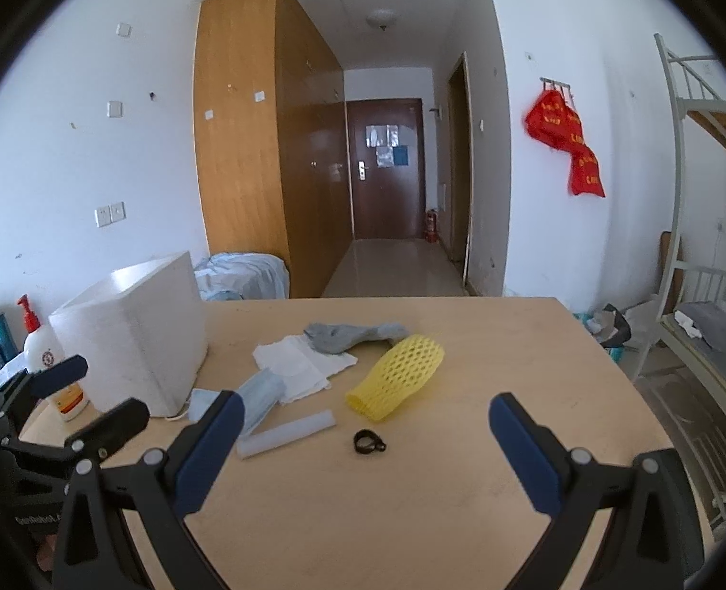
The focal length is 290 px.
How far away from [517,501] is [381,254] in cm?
331.5

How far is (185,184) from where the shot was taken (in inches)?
56.34

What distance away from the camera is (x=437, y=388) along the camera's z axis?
32.2cm

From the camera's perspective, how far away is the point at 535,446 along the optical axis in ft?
0.218

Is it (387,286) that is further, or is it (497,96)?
(387,286)

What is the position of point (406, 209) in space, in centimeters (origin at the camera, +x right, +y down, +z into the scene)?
(59.0, -118.0, 389.1)

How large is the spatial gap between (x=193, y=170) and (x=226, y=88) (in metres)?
0.557

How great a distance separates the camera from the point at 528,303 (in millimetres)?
502

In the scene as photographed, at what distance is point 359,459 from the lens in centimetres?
23.9

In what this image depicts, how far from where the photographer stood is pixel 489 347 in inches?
15.28

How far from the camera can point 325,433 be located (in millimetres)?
271

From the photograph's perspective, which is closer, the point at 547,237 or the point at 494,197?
the point at 547,237

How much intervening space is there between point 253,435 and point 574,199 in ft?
5.839

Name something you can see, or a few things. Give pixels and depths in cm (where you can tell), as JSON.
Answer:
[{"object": "bunk bed", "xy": [700, 271]}, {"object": "white foam box", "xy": [137, 338], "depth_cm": 23.4}, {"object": "translucent tube", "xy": [287, 434], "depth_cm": 26.3}, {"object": "blue face mask", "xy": [259, 398], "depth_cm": 27.4}, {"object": "small black ring", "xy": [368, 442]}, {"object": "yellow foam net sleeve", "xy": [397, 376]}]

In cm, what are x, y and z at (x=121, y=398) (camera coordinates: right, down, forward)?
(-30.8, 12.6, 25.9)

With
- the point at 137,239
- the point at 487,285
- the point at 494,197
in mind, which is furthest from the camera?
the point at 487,285

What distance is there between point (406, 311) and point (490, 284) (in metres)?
1.487

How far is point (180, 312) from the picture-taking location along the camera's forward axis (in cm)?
32.9
